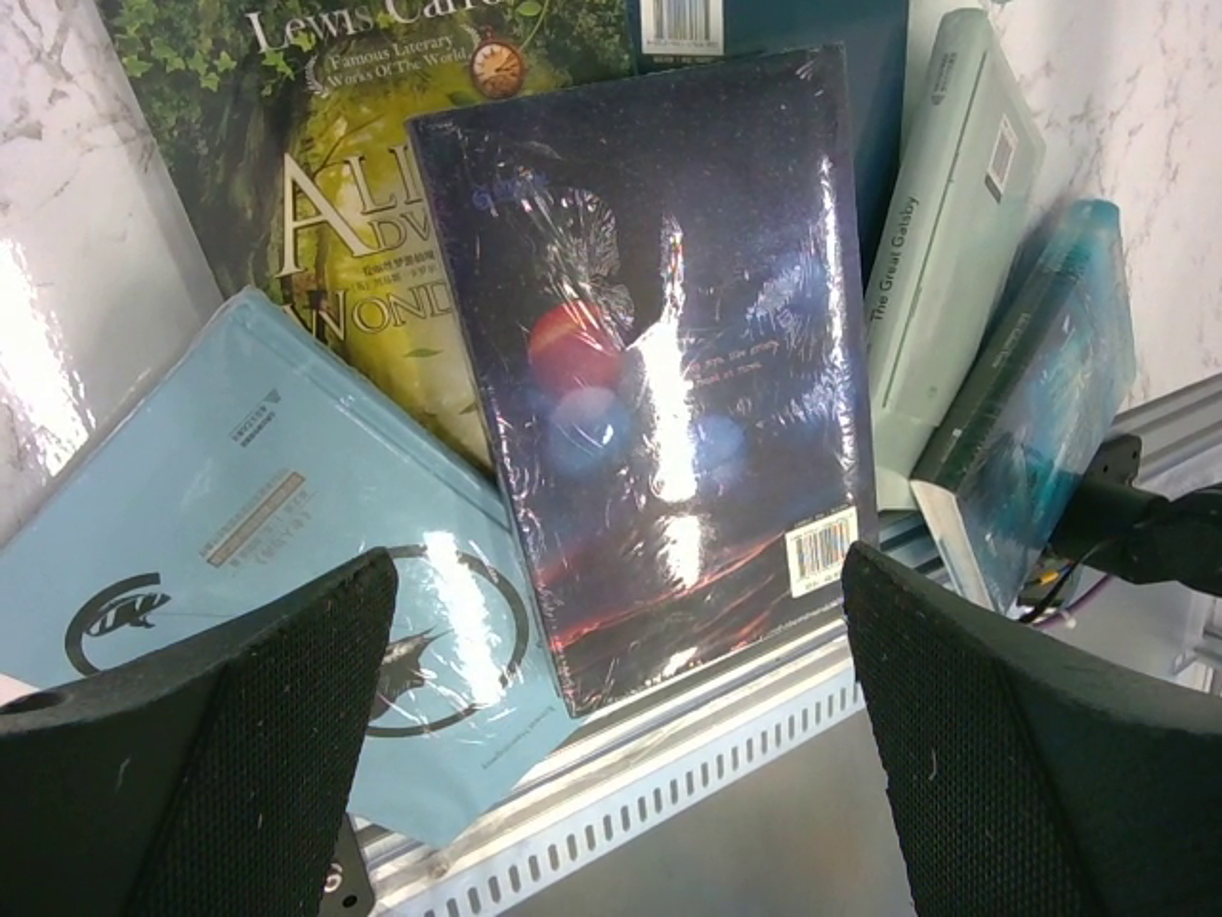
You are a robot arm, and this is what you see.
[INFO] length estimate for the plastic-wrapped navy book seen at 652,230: 0.214 m
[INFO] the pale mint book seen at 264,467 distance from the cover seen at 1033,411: 0.391 m
